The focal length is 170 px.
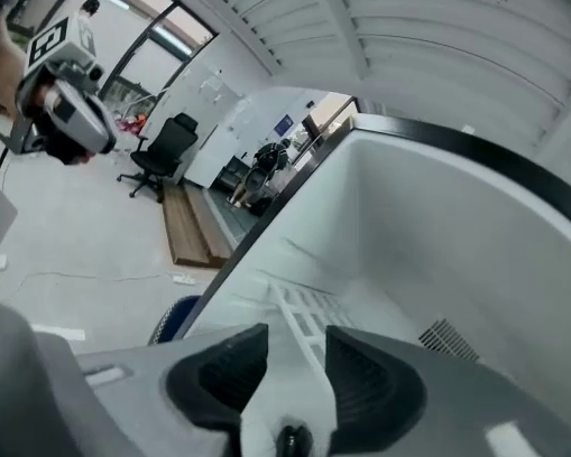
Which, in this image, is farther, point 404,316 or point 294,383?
point 294,383

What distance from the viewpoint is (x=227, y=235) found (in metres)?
2.246

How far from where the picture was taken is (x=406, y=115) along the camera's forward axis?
12.277 ft

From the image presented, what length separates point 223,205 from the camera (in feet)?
9.669

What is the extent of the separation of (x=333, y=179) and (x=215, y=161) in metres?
3.161

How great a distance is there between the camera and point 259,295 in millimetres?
179

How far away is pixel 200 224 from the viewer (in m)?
2.051

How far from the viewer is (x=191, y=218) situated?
2146mm

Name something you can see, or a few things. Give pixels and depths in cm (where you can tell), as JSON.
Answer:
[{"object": "white inner wall", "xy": [462, 259]}, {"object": "shelf", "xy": [305, 309], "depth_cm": 17.1}]

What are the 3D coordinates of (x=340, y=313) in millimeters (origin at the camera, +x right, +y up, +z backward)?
(84, -130, -233)

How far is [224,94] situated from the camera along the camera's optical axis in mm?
2211

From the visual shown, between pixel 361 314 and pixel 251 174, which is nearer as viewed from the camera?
pixel 361 314

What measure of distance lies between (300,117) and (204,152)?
2.362 metres

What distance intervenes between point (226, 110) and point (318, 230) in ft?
10.137

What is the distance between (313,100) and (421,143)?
14.912 feet

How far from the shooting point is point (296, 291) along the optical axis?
0.626 feet

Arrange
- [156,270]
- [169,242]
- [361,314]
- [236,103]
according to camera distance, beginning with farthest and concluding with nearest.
[236,103] → [169,242] → [156,270] → [361,314]

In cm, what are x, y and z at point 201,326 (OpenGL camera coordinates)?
(-10.2, -11.5, -17.2)
